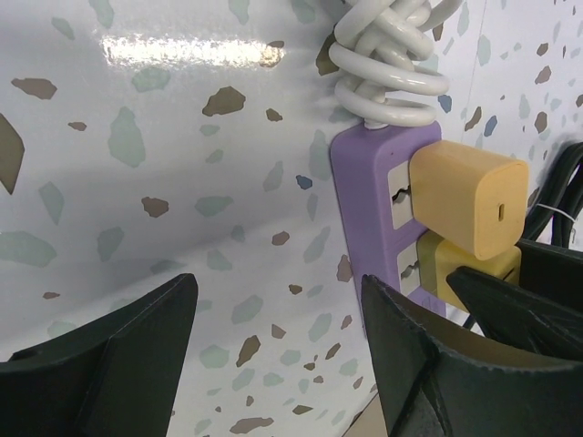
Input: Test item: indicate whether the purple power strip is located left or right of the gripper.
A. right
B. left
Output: A.
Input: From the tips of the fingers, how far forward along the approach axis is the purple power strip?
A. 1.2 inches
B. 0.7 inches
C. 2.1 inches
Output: C.
